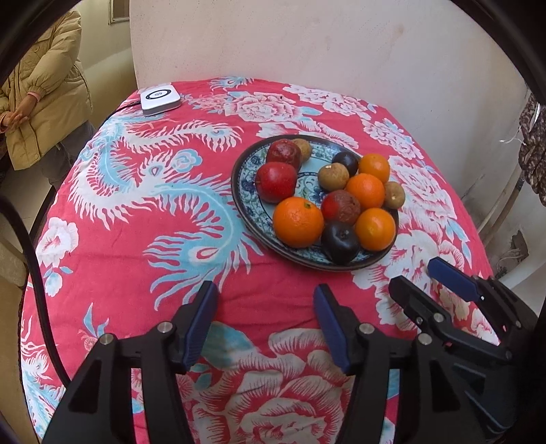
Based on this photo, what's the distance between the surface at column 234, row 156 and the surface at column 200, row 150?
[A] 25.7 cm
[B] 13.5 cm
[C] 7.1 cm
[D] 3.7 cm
[D]

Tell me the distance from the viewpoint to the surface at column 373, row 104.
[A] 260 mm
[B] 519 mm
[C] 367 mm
[C]

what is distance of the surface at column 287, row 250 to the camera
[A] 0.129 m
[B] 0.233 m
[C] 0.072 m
[A]

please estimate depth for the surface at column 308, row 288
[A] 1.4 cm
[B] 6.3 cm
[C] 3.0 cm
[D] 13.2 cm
[D]

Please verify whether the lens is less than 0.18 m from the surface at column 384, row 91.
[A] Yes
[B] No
[B]

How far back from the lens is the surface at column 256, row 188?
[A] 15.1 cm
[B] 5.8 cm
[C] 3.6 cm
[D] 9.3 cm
[A]

